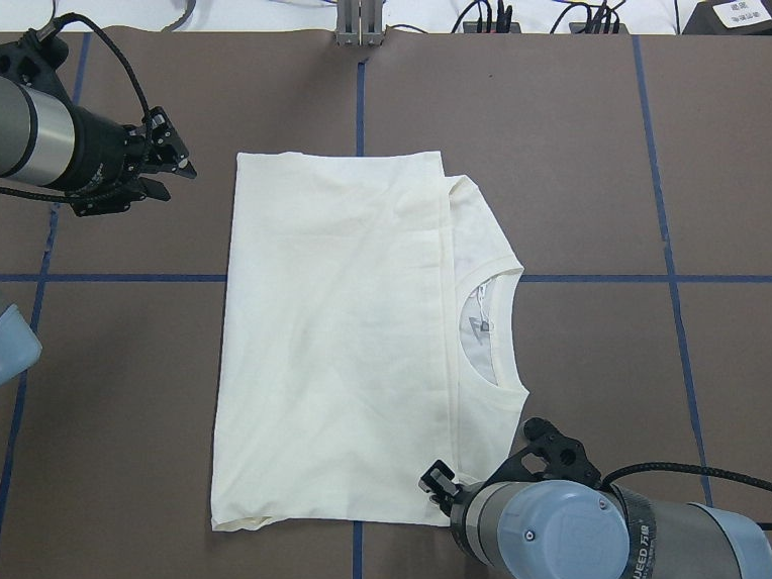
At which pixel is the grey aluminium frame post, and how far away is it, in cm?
(359, 22), 99.4 cm
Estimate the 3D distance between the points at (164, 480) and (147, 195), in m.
0.316
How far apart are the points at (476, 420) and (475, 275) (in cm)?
19.2
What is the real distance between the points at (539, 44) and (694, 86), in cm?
23.1
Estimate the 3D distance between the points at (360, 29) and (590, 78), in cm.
33.9
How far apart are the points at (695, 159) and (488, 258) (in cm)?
33.8
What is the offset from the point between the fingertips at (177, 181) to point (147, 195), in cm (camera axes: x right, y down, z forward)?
-2.4, 2.2, -2.8
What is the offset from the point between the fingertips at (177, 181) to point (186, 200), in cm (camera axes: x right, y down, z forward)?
-3.7, -1.9, 17.4
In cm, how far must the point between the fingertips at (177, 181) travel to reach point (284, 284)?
18.7
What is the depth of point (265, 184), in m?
0.927
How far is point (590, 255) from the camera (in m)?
0.918
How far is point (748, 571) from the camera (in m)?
0.489
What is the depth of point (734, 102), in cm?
100.4
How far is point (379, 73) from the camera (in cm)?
101.8
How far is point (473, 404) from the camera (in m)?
0.834
